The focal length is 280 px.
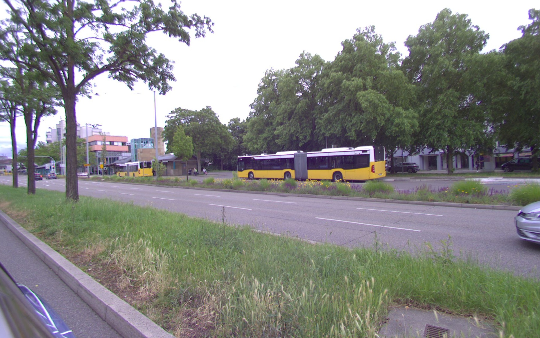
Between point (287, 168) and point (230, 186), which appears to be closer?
point (230, 186)

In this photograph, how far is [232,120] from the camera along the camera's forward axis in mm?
76255

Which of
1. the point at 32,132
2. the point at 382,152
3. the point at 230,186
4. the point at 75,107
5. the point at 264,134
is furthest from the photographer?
the point at 264,134

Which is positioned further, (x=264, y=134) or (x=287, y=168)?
(x=264, y=134)

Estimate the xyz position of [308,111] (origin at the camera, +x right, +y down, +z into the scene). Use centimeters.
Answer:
(515, -666, 3401)

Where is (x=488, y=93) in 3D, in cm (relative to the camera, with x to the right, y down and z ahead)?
(2139, -690, 2694)

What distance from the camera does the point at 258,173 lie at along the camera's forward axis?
3282 centimetres

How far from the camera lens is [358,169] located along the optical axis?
2385 cm

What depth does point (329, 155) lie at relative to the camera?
84.6ft

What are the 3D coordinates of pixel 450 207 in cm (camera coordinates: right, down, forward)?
(738, 153, 1117)

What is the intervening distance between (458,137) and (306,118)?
1618cm

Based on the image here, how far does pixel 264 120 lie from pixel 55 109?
2536 centimetres

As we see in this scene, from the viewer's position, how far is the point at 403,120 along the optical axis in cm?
2366

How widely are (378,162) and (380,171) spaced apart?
83 centimetres

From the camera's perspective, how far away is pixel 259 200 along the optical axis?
575 inches

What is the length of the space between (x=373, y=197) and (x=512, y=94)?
20724 millimetres

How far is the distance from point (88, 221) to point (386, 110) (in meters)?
24.1

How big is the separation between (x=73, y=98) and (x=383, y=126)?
23.9 meters

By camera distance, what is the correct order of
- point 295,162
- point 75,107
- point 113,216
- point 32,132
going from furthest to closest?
point 295,162, point 32,132, point 75,107, point 113,216

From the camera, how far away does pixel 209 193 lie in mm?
21207

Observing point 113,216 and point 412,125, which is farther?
point 412,125

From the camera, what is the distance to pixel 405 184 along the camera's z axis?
21.7 m

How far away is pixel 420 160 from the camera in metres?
53.0
